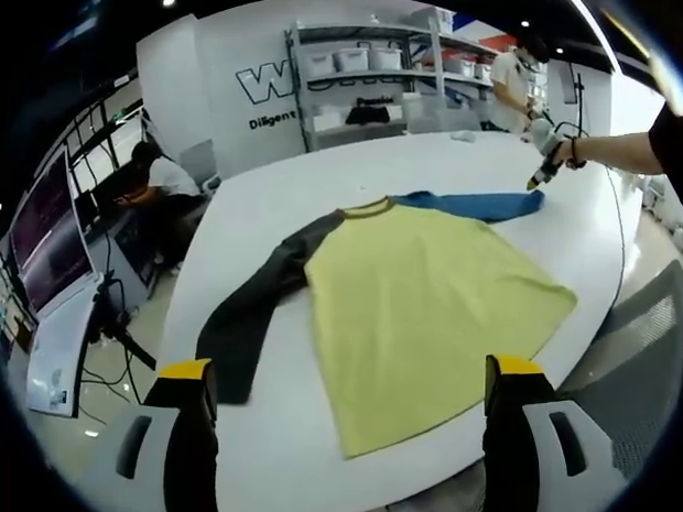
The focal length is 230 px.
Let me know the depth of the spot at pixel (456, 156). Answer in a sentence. The spot at pixel (456, 156) is at a depth of 756 mm.
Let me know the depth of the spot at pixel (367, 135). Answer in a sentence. The spot at pixel (367, 135) is at a depth of 2198 mm.
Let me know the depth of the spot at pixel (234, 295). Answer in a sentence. The spot at pixel (234, 295) is at a depth of 339 mm.
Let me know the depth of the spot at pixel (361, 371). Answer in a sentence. The spot at pixel (361, 371) is at a depth of 231 mm.
